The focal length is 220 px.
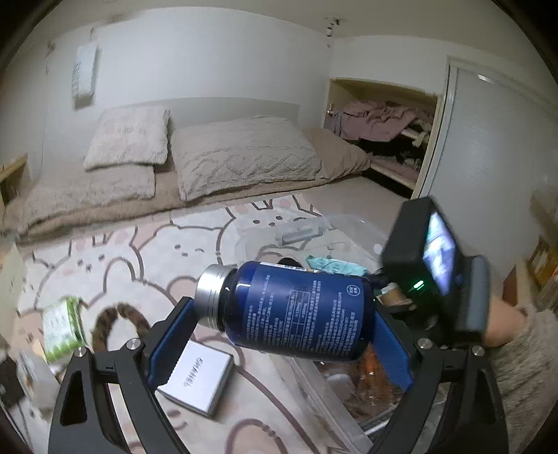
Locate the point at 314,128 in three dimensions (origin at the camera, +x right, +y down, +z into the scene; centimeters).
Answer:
(26.3, -79.1, 136.4)

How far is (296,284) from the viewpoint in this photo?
10.1 cm

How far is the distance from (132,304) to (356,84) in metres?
1.624

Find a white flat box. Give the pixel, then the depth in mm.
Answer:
(199, 381), 263 mm

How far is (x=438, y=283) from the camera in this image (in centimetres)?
11.0

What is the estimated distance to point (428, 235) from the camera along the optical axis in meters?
0.120

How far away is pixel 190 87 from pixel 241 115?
0.341 m

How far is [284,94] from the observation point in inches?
43.92

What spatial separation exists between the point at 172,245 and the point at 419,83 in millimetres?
1296

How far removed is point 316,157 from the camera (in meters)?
0.997

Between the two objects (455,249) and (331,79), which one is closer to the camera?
(455,249)

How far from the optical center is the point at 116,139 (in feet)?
2.056

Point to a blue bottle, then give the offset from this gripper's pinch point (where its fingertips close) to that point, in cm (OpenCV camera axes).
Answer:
[296, 311], offset (0.9, -0.2, -3.6)

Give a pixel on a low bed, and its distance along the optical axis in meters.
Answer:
(197, 224), 0.675 meters

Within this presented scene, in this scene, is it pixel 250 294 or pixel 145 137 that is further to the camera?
pixel 145 137

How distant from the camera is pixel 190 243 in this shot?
0.597m

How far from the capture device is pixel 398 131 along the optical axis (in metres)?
0.908

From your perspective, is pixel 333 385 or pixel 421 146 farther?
pixel 421 146

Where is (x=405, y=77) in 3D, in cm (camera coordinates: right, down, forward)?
(66.8, -84.6, 72.6)

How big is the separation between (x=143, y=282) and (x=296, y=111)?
4.263ft
